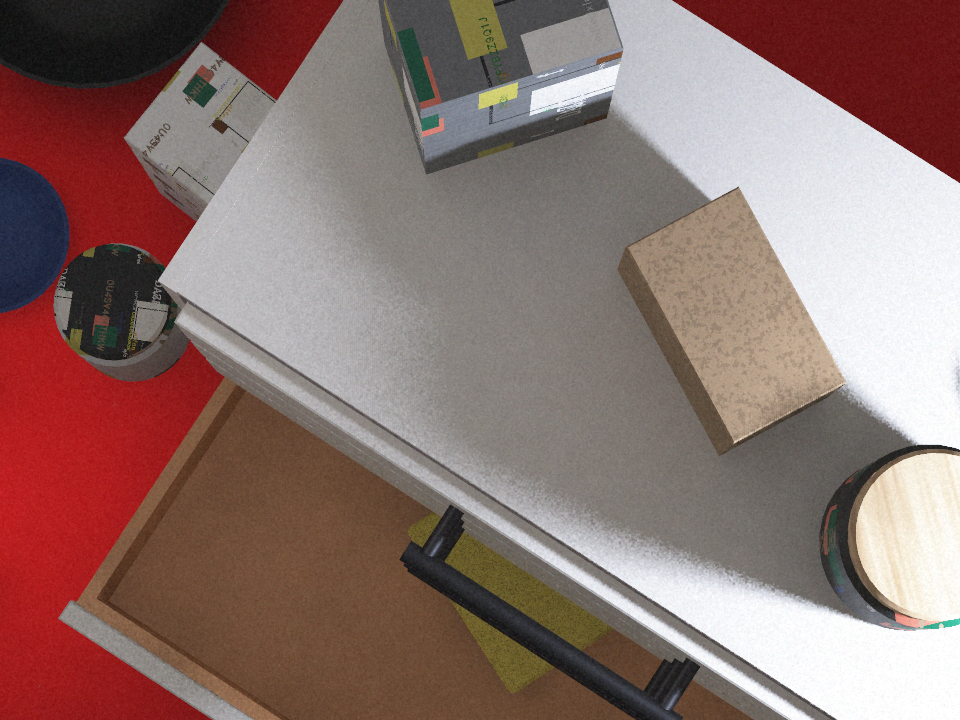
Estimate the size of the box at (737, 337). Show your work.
Real size: about 10.0 cm
Endpoints: (674, 221), (783, 420)
Size in pixels = sqrt((783 - 674)^2 + (420 - 221)^2) = 227 px
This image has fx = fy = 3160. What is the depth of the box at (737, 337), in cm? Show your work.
Depth = focal length * real size / size in pixels = 3160 * 10.0 / 227 = 139.2 cm
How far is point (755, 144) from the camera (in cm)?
148.4
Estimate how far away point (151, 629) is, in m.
1.804
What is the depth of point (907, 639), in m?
1.462
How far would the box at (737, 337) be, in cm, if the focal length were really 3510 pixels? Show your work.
Depth = focal length * real size / size in pixels = 3510 * 10.0 / 227 = 154.6 cm
